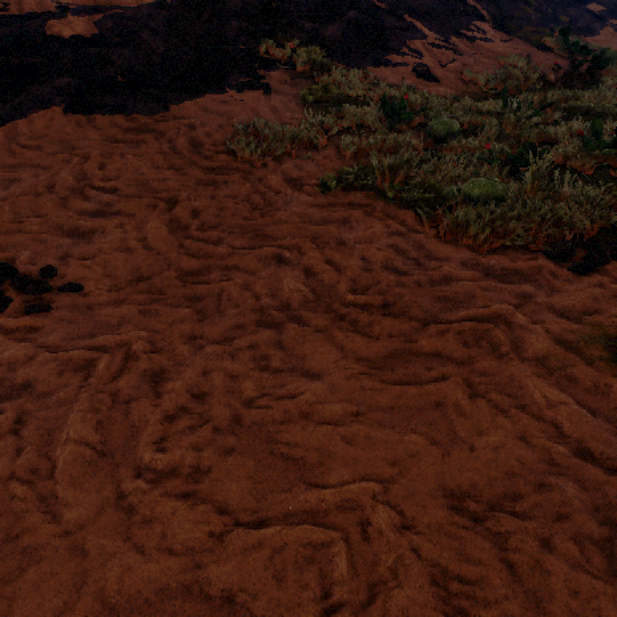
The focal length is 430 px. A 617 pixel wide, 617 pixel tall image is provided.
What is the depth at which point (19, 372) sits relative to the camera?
6.40 ft

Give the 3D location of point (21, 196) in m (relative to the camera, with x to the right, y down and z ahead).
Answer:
(-2.52, -0.99, 3.57)

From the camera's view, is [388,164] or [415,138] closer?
[388,164]

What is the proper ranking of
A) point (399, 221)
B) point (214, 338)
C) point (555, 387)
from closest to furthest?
point (555, 387)
point (214, 338)
point (399, 221)

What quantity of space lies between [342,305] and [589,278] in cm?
148

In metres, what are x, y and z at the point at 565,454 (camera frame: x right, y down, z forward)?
(0.95, 0.54, 1.65)

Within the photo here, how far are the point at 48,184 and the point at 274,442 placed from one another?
3515mm

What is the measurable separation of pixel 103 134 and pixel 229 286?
3364mm

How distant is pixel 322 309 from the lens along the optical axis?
7.95 ft

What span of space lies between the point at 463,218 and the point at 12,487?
2.98 m

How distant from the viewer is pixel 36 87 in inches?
192

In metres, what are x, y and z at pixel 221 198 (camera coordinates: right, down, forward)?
(-0.78, -0.97, 3.73)

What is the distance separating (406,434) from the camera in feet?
5.63

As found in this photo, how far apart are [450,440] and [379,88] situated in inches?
240

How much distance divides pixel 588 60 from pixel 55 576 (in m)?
12.8

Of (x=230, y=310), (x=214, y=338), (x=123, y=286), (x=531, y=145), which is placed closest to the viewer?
(x=214, y=338)

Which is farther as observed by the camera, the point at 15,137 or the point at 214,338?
the point at 15,137

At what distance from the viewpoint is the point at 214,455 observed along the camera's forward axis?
1.62 meters

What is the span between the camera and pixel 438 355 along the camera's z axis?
213 cm

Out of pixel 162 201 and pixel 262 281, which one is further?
pixel 162 201

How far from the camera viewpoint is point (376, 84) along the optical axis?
6.49 meters

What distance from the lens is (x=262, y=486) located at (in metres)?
1.53

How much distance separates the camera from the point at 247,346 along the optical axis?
215 cm
